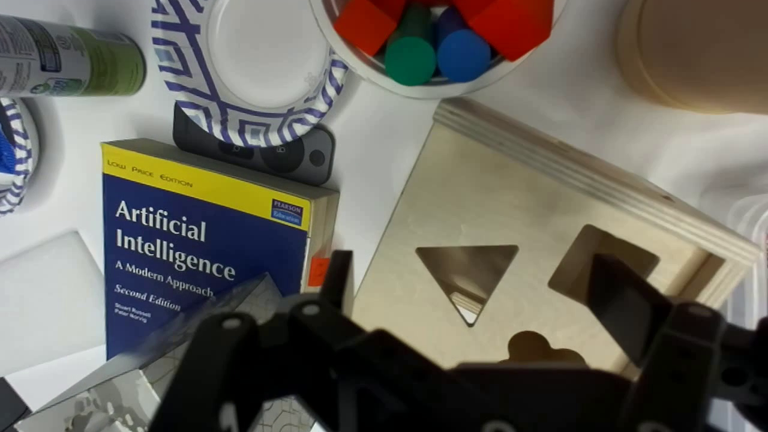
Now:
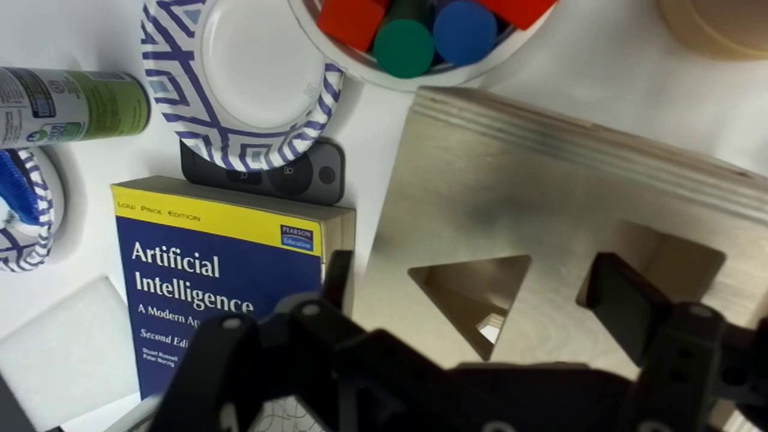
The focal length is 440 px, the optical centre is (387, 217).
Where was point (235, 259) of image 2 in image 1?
[223, 226]
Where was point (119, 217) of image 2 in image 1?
[106, 175]
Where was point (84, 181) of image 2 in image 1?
[64, 134]
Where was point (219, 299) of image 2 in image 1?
[202, 262]
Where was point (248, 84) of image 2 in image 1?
[250, 64]
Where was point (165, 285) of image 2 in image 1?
[148, 245]
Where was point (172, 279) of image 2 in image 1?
[155, 239]
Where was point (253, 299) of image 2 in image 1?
[236, 264]
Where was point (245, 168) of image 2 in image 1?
[243, 143]
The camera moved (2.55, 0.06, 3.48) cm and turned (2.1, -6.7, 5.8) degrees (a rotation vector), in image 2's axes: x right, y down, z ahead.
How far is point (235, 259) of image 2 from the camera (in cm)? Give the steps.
Match in image 1: (223, 226)
Lens distortion: small
With the camera's turn undone = (223, 226) rotated by (-2.1, 6.7, -5.8) degrees = (282, 255)
Shift in x = 282 − 235 = 47 px
Pixels from centre = 282 − 387 = -105 px
Depth = (focal length × move right − pixels from centre × move ahead) / shift = (440 × 2.55 − (-105) × 3.48) / 47 = (1122 − (-365.4)) / 47 = 1487.4 / 47 = 31.6 cm
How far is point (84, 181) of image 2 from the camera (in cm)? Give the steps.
Match in image 1: (64, 134)
Lens distortion: small
With the camera's turn undone = (64, 134) rotated by (-2.1, 6.7, -5.8) degrees = (133, 184)
Shift in x = 133 − 84 = 49 px
Pixels from centre = 133 − 387 = -254 px
Depth = (focal length × move right − pixels from centre × move ahead) / shift = (440 × 2.55 − (-254) × 3.48) / 49 = (1122 − (-883.92)) / 49 = 2005.92 / 49 = 40.9 cm
